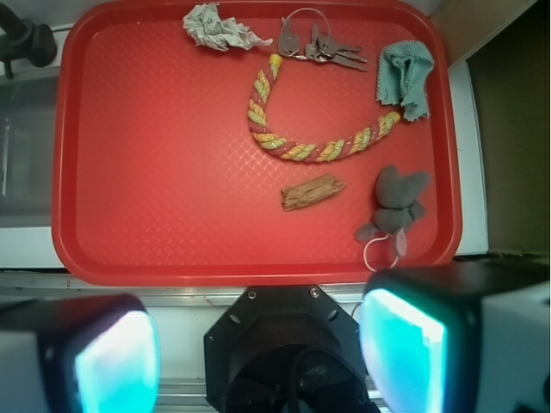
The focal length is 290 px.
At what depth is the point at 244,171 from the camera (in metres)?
0.29

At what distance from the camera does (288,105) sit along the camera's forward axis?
0.30 meters

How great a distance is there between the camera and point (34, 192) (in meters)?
0.29

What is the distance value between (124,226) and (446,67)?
15.05 inches

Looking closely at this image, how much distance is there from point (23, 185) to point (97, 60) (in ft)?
0.53

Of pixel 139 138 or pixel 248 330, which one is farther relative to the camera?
pixel 139 138

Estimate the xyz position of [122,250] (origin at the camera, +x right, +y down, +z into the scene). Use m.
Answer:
(-0.144, 0.042, 0.289)

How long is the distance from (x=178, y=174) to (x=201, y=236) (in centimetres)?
6.8

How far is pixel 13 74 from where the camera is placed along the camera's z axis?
0.995 ft

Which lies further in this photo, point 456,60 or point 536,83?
point 456,60

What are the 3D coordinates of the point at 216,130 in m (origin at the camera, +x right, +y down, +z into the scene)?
(-0.047, -0.084, 0.297)

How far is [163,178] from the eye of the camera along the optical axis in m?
0.29

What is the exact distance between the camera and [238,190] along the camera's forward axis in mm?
293

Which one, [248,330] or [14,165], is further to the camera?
[14,165]

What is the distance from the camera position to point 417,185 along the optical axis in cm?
25.7

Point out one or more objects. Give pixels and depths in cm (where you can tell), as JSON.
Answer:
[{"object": "white paper wad", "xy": [214, 28], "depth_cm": 28.6}, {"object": "ring", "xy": [315, 44]}, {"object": "curved multicoloured rope", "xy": [300, 153]}]

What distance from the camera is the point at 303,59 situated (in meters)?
0.30

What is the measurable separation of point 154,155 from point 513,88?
14.63 inches
